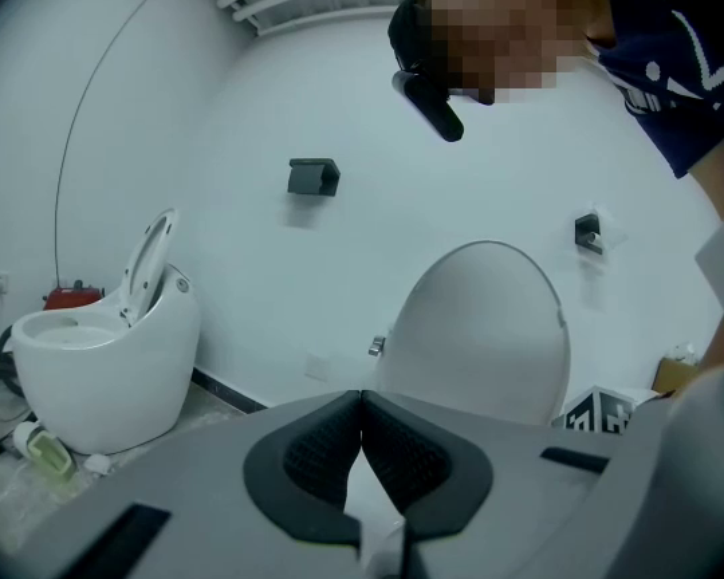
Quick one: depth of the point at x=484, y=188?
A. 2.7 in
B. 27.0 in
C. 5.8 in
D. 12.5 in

B

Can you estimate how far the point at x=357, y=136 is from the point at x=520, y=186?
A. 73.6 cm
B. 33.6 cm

A

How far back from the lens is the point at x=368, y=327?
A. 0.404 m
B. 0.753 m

B

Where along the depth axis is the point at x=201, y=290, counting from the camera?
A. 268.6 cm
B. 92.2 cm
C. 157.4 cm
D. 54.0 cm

B

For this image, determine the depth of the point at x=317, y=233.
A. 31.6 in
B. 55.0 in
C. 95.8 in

A

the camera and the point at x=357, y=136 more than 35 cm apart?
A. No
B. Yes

B

